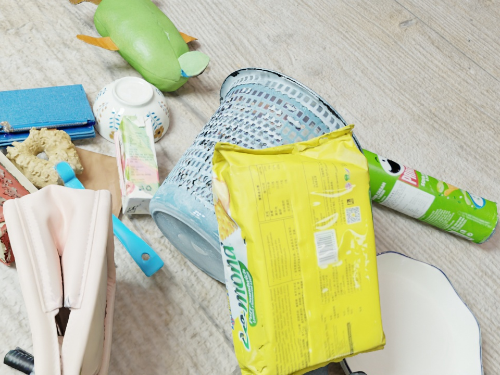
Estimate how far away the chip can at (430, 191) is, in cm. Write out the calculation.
Edge pixels: (369, 175), (496, 227)
Physical span across the line of sight ≈ 20.6 cm
Apparent span = √((496 - 369)² + (227 - 175)²) = 137 px
Focal length ≈ 480 px
Depth = focal length × physical span / apparent span = 480 × 20.6 / 137 = 72.2 cm
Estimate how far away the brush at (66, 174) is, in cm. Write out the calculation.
Edge pixels: (28, 135), (161, 267)
Physical span across the line of sight ≈ 22.7 cm
Apparent span = √((161 - 28)² + (267 - 135)²) = 187 px
Depth = focal length × physical span / apparent span = 480 × 22.7 / 187 = 58.3 cm
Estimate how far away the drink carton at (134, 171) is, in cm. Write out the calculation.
Edge pixels: (131, 115), (143, 214)
Physical span across the line of sight ≈ 13.0 cm
Apparent span = √((143 - 131)² + (214 - 115)²) = 100 px
Depth = focal length × physical span / apparent span = 480 × 13.0 / 100 = 62.4 cm
